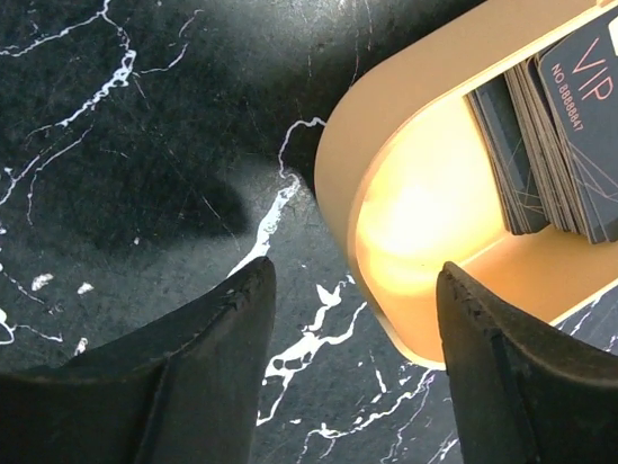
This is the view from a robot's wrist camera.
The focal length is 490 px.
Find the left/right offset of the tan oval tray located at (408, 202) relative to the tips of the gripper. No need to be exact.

19 millimeters to the right

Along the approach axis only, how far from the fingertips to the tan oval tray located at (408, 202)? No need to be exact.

32 millimeters

